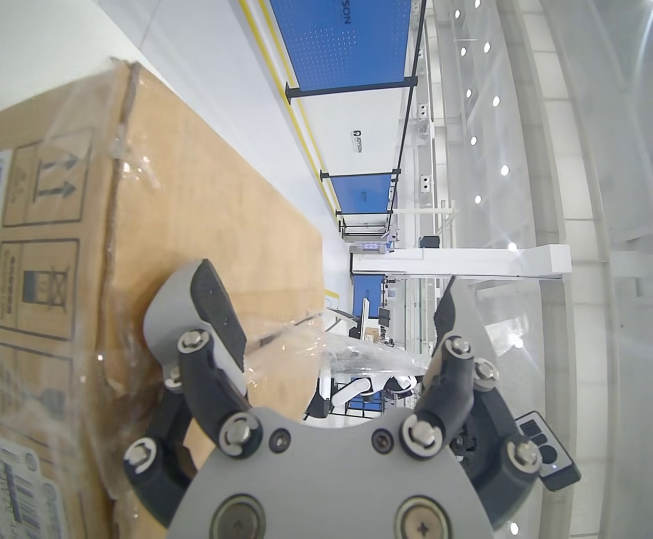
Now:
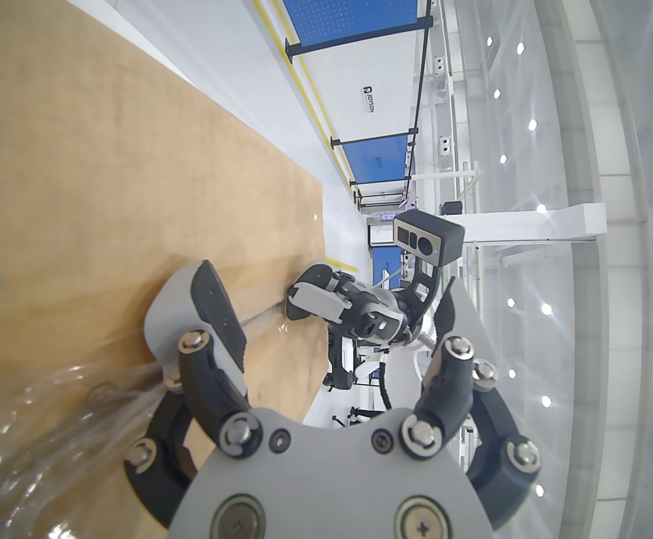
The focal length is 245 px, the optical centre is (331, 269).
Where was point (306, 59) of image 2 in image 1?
[303, 102]
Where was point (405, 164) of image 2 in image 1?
[388, 198]
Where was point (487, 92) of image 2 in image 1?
[465, 138]
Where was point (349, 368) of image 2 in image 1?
[326, 396]
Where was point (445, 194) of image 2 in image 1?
[424, 228]
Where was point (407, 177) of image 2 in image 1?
[389, 211]
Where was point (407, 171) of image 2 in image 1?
[390, 205]
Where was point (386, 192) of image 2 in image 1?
[370, 223]
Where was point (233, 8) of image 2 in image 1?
[242, 54]
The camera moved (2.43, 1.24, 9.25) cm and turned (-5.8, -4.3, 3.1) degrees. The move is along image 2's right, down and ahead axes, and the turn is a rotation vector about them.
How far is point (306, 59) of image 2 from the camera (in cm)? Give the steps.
In image 1: (303, 102)
Lens distortion: too large to triangulate
Depth by eye ≈ 204.9 cm
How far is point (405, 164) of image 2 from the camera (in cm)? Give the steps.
In image 1: (388, 198)
Lens distortion: small
With the camera's turn undone = (388, 198) rotated by (5.8, 4.3, -3.1) degrees = (405, 165)
Shift in y = 165 - 164 = 1 px, too small to triangulate
Depth by eye ≈ 376.8 cm
